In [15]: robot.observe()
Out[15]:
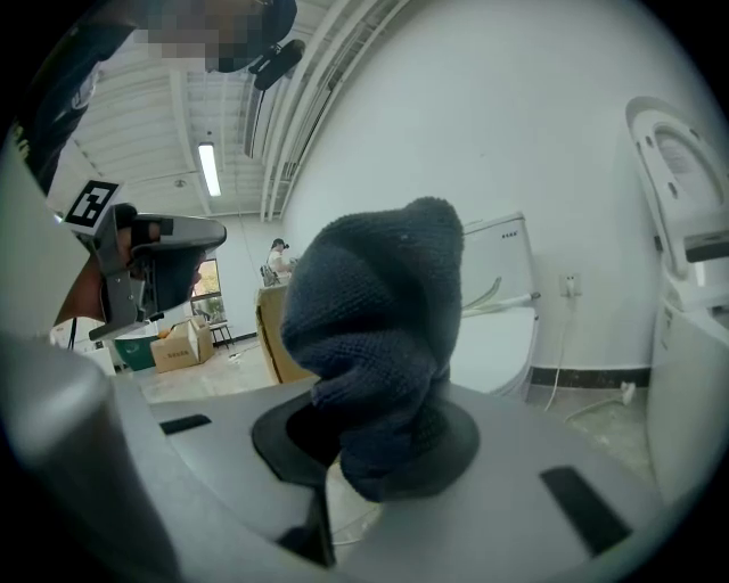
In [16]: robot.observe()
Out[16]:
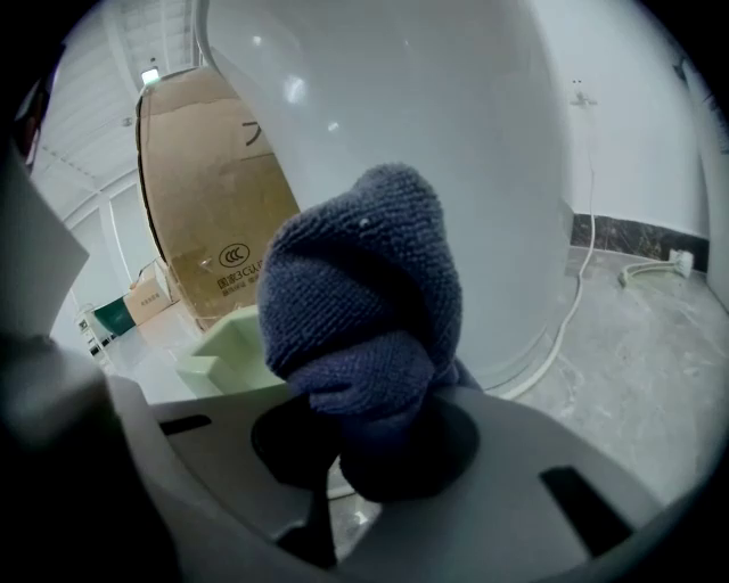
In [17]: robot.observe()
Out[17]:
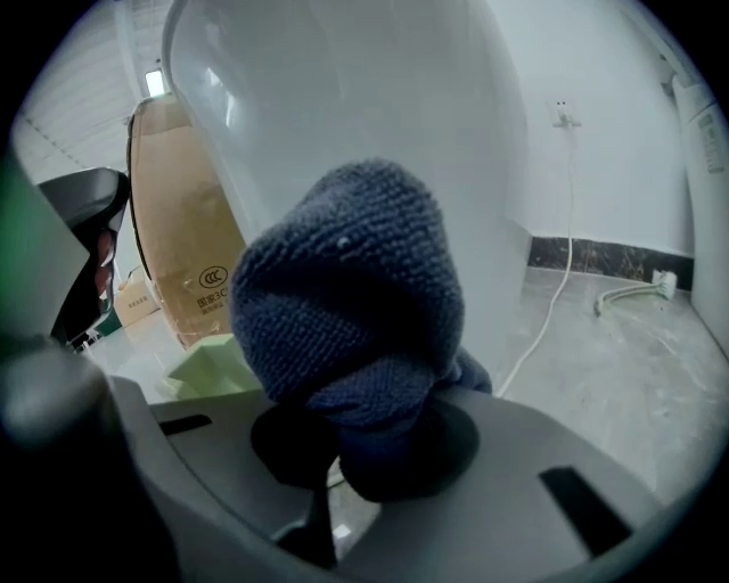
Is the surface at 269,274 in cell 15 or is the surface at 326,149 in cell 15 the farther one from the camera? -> The surface at 269,274 in cell 15
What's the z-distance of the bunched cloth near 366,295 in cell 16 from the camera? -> 0.06 m
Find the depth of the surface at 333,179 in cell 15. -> 1.51 m
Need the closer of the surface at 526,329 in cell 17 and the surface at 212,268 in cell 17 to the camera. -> The surface at 526,329 in cell 17
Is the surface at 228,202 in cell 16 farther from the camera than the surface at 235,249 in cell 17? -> No
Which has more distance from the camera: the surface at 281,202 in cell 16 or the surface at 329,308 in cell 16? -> The surface at 281,202 in cell 16
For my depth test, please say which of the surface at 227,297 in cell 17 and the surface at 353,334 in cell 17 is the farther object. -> The surface at 227,297 in cell 17
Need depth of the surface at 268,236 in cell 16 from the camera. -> 0.32 m
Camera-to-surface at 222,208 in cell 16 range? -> 0.25 m
